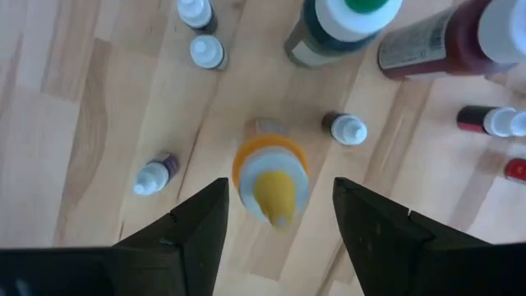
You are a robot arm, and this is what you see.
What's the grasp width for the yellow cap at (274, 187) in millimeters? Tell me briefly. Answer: Around 14 mm, I'd say.
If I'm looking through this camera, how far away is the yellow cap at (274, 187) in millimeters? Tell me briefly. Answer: Maybe 93 mm.
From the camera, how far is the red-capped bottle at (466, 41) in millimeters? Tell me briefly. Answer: Maybe 109 mm.
